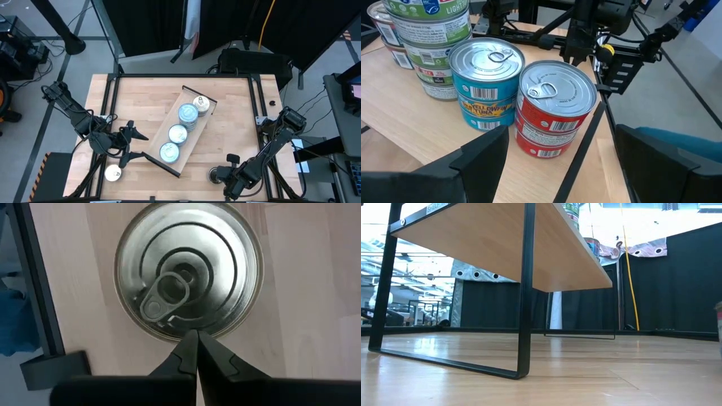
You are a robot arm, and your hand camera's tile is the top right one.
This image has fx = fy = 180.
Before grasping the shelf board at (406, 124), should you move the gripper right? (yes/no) No
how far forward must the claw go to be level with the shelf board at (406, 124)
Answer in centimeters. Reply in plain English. Ignoring sideways offset, the shelf board at (406, 124) is ahead of the fingertips along the tool axis by 12.5 centimeters.
